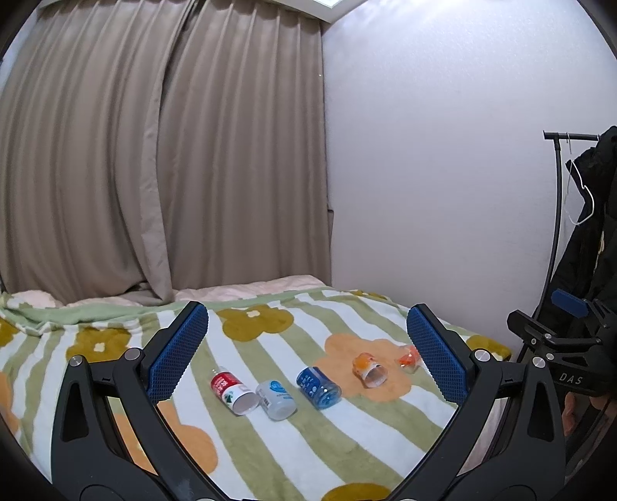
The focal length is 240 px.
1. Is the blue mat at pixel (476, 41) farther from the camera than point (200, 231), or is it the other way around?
I can't tell, because I don't see any blue mat.
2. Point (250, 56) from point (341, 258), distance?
1317 millimetres
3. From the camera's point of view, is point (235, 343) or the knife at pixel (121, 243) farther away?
I'd need a view that shows the knife, and this one doesn't.
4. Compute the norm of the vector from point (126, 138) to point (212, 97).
493 millimetres
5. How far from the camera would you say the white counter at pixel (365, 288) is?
This photo doesn't show any white counter.
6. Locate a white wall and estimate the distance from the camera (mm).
(424, 174), 883 millimetres
